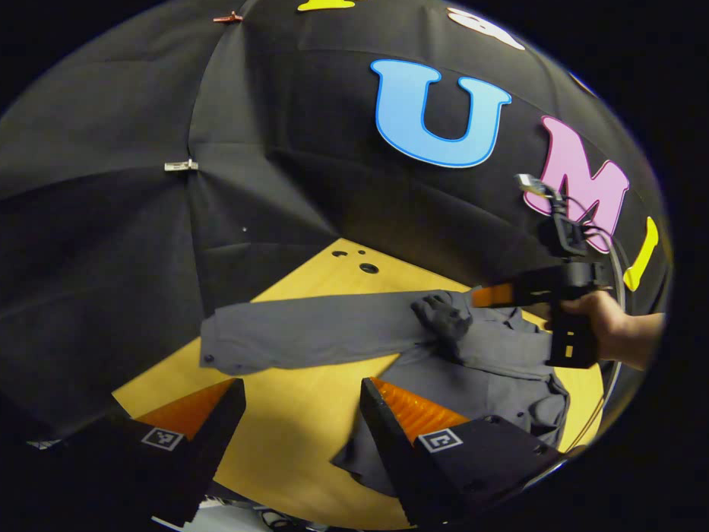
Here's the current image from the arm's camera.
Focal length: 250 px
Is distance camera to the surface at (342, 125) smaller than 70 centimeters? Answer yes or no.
Yes.

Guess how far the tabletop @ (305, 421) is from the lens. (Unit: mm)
Roughly 244 millimeters.

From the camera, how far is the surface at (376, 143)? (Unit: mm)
534 millimeters, roughly.

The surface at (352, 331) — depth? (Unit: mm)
Estimated at 425 millimeters.

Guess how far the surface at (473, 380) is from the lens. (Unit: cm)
It's about 36.2 centimeters away.

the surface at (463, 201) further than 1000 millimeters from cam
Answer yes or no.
No.

